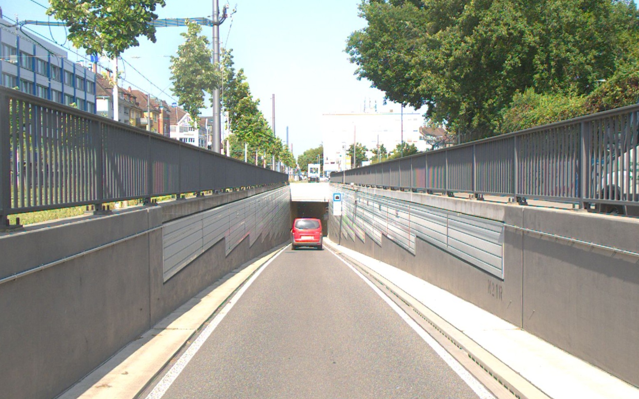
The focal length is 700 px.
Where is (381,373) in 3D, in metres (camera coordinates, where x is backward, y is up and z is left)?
(-6.89, -1.63, -0.61)

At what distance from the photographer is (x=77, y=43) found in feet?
44.3

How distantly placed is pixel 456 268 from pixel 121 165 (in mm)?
7046

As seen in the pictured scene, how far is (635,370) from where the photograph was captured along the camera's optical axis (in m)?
6.14

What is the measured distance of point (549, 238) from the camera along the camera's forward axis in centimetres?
833

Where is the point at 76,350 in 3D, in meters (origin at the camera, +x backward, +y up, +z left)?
(-6.04, -1.24, 2.09)

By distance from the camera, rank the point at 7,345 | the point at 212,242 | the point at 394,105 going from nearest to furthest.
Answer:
the point at 7,345 < the point at 212,242 < the point at 394,105

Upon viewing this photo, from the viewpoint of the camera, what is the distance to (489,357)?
7.52m

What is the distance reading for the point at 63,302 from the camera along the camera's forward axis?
18.9 ft

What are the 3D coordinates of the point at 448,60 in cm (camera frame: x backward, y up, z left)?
(-4200, 790, -764)

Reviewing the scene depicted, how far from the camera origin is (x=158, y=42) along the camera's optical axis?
1420cm

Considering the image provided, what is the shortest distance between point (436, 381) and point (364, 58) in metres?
45.2

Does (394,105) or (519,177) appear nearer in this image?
(519,177)

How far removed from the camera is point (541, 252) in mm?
8579

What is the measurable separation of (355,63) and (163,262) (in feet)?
145

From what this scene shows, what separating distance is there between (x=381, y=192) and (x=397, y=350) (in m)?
18.7

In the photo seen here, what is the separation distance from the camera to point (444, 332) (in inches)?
372

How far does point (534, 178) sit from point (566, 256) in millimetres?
2060

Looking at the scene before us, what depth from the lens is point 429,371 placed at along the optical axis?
23.1ft

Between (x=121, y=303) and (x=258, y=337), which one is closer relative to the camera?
(x=121, y=303)

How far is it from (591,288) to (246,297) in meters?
7.48

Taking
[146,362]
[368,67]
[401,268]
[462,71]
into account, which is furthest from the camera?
[368,67]

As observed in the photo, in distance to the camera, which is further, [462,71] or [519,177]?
[462,71]
